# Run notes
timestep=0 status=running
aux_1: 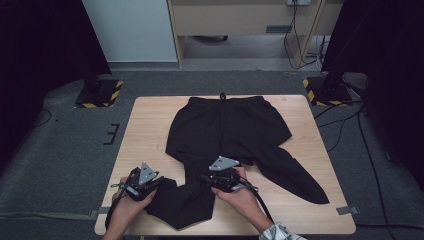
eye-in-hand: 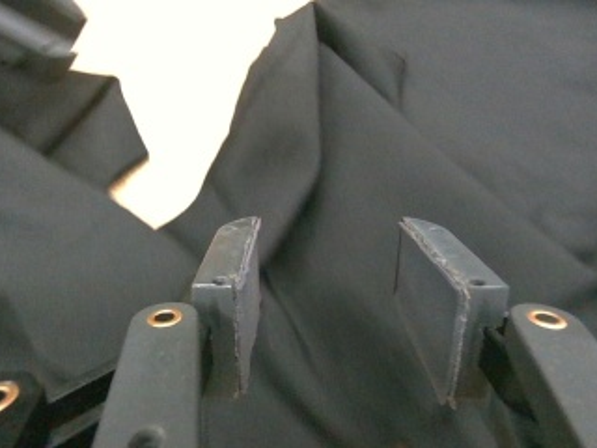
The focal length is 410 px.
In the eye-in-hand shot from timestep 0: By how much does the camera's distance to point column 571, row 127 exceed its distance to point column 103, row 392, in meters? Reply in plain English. With point column 103, row 392 set to zero depth, point column 571, row 127 sits at 0.134 m.
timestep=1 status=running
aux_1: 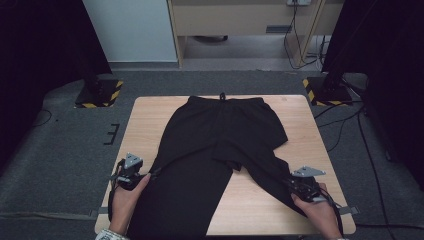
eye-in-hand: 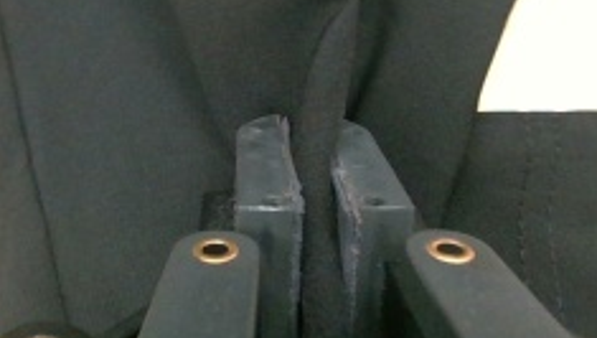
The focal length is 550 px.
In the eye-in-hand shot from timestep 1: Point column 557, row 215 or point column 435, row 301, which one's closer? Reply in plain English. Between point column 435, row 301 and point column 557, row 215, the one closer to the camera is point column 435, row 301.
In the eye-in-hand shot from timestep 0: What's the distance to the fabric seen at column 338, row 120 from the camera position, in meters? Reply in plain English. Along the camera's viewing axis, the fabric seen at column 338, row 120 is 0.201 m out.
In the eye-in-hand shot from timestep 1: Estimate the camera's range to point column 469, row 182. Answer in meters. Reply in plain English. The distance between the lens and point column 469, row 182 is 0.120 m.
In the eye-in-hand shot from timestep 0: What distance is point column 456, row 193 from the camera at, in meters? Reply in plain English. Seen from the camera, point column 456, row 193 lies at a depth of 0.174 m.
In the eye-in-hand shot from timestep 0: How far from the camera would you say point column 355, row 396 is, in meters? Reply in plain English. From where the picture was taken, point column 355, row 396 is about 0.134 m away.
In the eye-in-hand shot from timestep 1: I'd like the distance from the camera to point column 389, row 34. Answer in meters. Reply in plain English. The distance from the camera to point column 389, row 34 is 0.137 m.
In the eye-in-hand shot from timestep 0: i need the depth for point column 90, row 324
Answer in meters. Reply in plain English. Judging by eye, point column 90, row 324 is 0.141 m from the camera.
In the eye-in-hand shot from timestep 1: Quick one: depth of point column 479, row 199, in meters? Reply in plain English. From the lens, point column 479, row 199 is about 0.118 m away.
